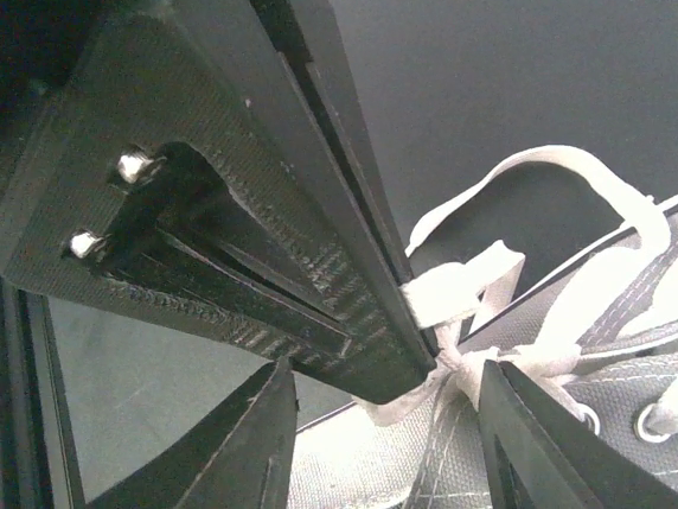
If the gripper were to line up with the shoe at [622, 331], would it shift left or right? right
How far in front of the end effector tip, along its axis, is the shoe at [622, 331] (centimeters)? 2.5
